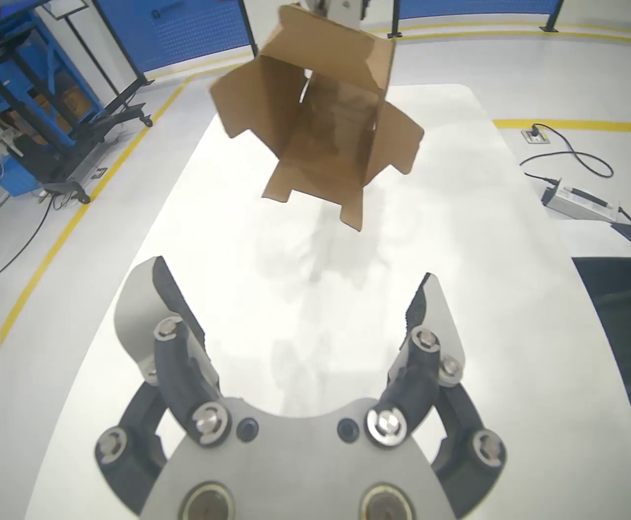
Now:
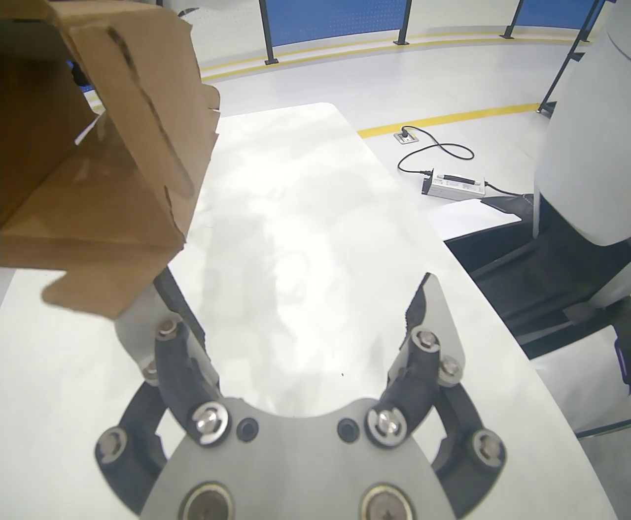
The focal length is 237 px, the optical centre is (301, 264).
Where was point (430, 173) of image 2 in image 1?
[555, 183]
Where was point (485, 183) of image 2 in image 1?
[619, 208]
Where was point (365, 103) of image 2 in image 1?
[493, 90]
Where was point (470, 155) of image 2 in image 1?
[608, 173]
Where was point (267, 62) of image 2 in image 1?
[390, 35]
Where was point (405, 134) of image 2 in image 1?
[535, 132]
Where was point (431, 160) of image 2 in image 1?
[560, 168]
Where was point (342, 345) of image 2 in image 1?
hidden
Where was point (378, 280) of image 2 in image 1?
[489, 268]
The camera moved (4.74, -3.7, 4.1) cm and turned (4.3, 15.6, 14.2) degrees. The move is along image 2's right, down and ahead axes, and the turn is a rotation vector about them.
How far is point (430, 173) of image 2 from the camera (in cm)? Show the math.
Same point in image 1: (555, 183)
Lens distortion: too large to triangulate
Estimated depth ≈ 119.8 cm
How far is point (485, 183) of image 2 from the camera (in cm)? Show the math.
Same point in image 1: (619, 208)
Lens distortion: too large to triangulate
Estimated depth ≈ 115.3 cm
